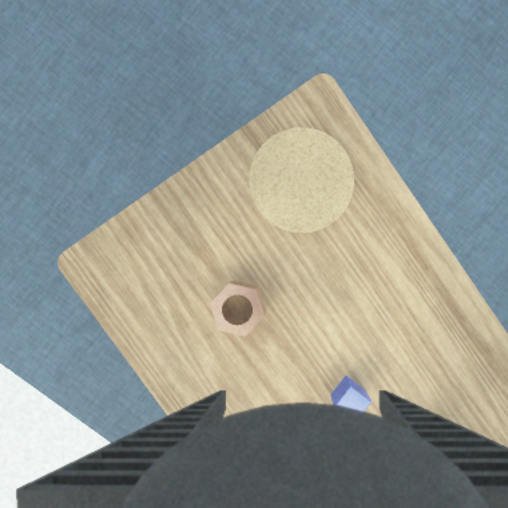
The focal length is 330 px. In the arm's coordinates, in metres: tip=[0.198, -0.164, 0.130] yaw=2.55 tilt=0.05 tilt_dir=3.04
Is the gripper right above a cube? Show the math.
Cube: pixel (350, 395)
Going straight down, the gripper lands at: (294, 326)
Error right in the picture ≈ 0.045 m
Error up in the picture ≈ -0.051 m
Picture right, in the arm's axes = (cos(yaw), sin(yaw)) = (cos(2.55), sin(2.55)) = (-0.830, 0.558)
Picture up, in the arm's axes = (-sin(yaw), cos(yaw)) = (-0.558, -0.830)
Move = error right · picture right + error up · picture up = 0.045 · (-0.830, 0.558) + (-0.051) · (-0.558, -0.830) = (-0.009, 0.067) m
New position = tip + move = (0.198, -0.164) + (-0.009, 0.067) = (0.189, -0.097) m
Length of the move = √((-0.009)² + 0.067²) = 0.068 m
Lined up (within 0.02 m)? 0.068 ≥ 0.02, so no
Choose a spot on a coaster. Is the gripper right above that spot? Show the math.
Coaster: pixel (301, 179)
Going straight down, the gripper lands at: (294, 326)
Error right in the picture ≈ 0.008 m
Error up in the picture ≈ 0.125 m
Picture right, in the arm's axes = (cos(yaw), sin(yaw)) = (cos(2.55), sin(2.55)) = (-0.830, 0.558)
Picture up, in the arm's axes = (-sin(yaw), cos(yaw)) = (-0.558, -0.830)
Move = error right · picture right + error up · picture up = 0.008 · (-0.830, 0.558) + 0.125 · (-0.558, -0.830) = (-0.076, -0.099) m
New position = tip + move = (0.198, -0.164) + (-0.076, -0.099) = (0.122, -0.263) m
Length of the move = √((-0.076)² + (-0.099)²) = 0.125 m
Lined up (within 0.02 m)? 0.125 ≥ 0.02, so no
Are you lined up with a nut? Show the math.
Nut: pixel (231, 321)
Going straight down, the gripper lands at: (294, 326)
Error right in the picture ≈ -0.050 m
Error up in the picture ≈ 0.008 m
Picture right, in the arm's axes = (cos(yaw), sin(yaw)) = (cos(2.55), sin(2.55)) = (-0.830, 0.558)
Picture up, in the arm's axes = (-sin(yaw), cos(yaw)) = (-0.558, -0.830)
Move = error right · picture right + error up · picture up = -0.050 · (-0.830, 0.558) + 0.008 · (-0.558, -0.830) = (0.037, -0.035) m
New position = tip + move = (0.198, -0.164) + (0.037, -0.035) = (0.235, -0.199) m
Length of the move = √(0.037² + (-0.035)²) = 0.051 m
Lined up (within 0.02 m)? 0.051 ≥ 0.02, so no
